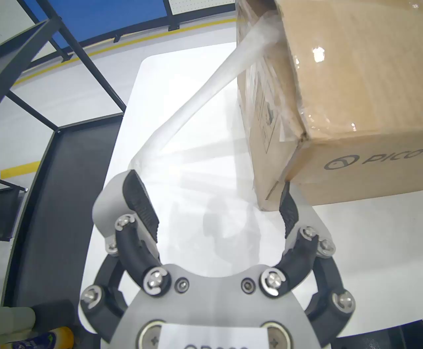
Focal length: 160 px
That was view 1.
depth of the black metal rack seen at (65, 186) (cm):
54.5
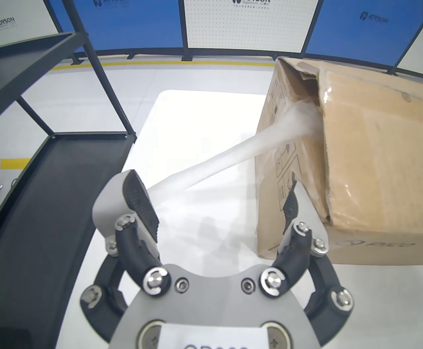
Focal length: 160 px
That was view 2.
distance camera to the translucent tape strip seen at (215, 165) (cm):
19.4
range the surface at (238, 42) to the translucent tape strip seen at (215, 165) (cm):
234.4
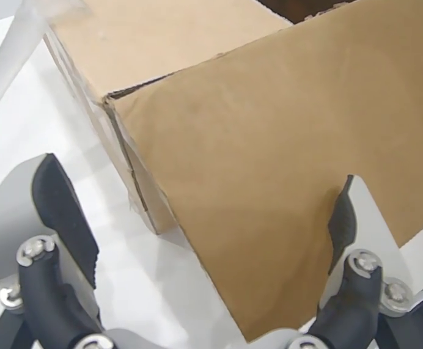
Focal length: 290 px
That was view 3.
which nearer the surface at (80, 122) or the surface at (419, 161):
surface at (419, 161)
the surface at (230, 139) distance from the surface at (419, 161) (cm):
9.6
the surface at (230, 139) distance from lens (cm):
13.0
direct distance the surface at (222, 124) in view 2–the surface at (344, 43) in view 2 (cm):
263.7
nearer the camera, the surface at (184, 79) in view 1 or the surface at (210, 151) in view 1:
surface at (210, 151) in view 1
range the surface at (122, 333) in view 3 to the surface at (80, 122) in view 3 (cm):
30.0
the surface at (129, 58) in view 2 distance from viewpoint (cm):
200.5
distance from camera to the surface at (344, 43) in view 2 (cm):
178.7
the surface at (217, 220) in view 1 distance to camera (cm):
22.2
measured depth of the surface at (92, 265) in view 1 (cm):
21.7
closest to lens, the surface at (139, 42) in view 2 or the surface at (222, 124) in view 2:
surface at (222, 124) in view 2
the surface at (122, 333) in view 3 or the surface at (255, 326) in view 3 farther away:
surface at (255, 326) in view 3
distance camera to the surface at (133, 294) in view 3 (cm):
23.0
